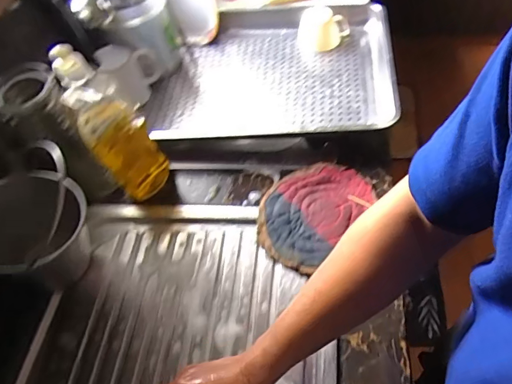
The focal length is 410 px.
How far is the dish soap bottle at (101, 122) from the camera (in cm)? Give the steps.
Endpoints: (52, 48), (158, 192)
True span ≈ 25.8 cm
Span in the image = sqrt((158 - 52)^2 + (192 - 48)^2) = 179 px
Distance = focal length * true span / span in the image = 410 * 25.8 / 179 = 59.1 cm
